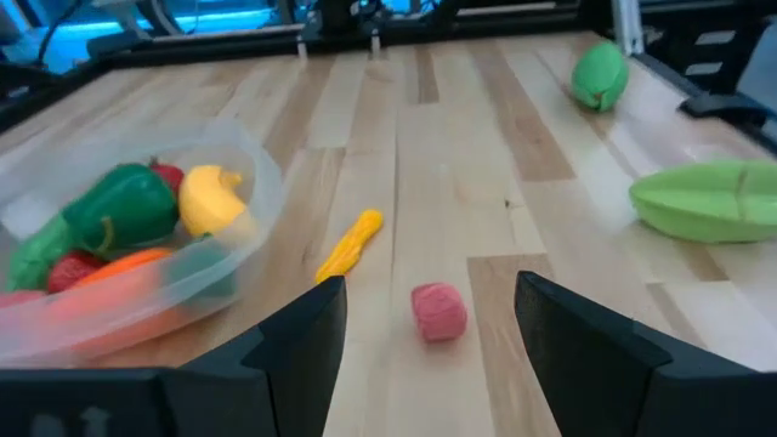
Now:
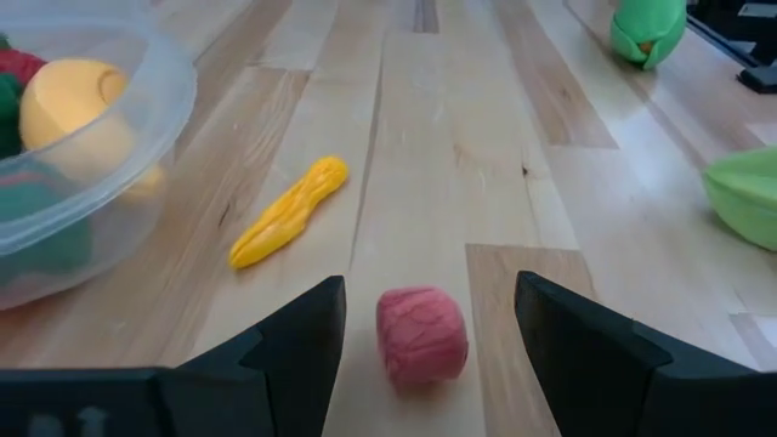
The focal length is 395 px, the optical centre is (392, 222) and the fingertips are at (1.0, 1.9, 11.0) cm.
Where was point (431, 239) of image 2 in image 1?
[443, 256]
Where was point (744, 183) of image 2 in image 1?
[653, 196]
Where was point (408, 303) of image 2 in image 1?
[427, 290]
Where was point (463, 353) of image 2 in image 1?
[464, 318]
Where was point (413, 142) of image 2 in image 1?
[426, 192]
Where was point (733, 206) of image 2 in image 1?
[649, 212]
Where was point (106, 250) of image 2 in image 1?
[242, 284]
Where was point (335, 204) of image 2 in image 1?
[377, 241]
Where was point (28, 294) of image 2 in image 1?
[202, 313]
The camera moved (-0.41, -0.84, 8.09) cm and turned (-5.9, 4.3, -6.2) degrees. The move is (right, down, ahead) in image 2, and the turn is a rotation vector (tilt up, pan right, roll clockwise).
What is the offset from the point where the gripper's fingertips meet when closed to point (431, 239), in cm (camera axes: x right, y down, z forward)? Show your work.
Same point in image 1: (443, 256)
Lens distortion: small
Corrected for the turn = (443, 256) rotated by (5.9, -4.3, 6.2) degrees = (411, 219)
Disparity in x = 411 − 431 = -20 px
Pixels from centre = 411 − 392 = 19 px
Depth = (focal length × move right − pixels from centre × move ahead) / disparity = (395 × (-0.41) − 19 × 8.09) / (-20) = (-161.95 − 153.71) / (-20) = -315.66 / (-20) = 15.8 cm
Right of the camera = (x − centre x) × depth / focal length = (431 − 392) × 15.8 / 395 = 1.6 cm
Down from the camera = (y − centre y) × depth / focal length = (239 − 222) × 15.8 / 395 = 0.7 cm
From the fingertips = (right, down, depth) − fingertips = (1.6, 0.7, 15.8) − (1.0, 1.9, 11.0) = (0.6, -1.2, 4.8) cm
Would the fingertips close on that exact spot? no
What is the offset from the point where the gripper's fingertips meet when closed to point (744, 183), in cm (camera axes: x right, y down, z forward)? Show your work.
Same point in image 1: (653, 196)
Lens distortion: small
Corrected for the turn = (653, 196) rotated by (5.9, -4.3, 6.2) degrees = (618, 183)
Disparity in x = 618 − 744 = -126 px
Pixels from centre = 618 − 392 = 226 px
Depth = (focal length × move right − pixels from centre × move ahead) / disparity = (395 × (-0.41) − 226 × 8.09) / (-126) = (-161.95 − 1828.34) / (-126) = -1990.29 / (-126) = 15.8 cm
Right of the camera ≈ 14.3 cm
Down from the camera ≈ -1.6 cm
From the fingertips = (right, down, depth) − fingertips = (14.3, -1.6, 15.8) − (1.0, 1.9, 11.0) = (13.3, -3.5, 4.8) cm
Would the fingertips close on that exact spot? no
